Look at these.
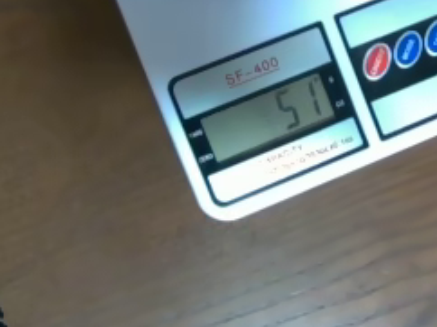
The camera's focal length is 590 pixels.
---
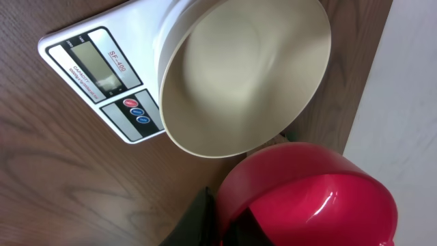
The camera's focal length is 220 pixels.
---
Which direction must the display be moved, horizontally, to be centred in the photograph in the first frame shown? left
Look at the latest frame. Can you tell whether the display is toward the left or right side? left
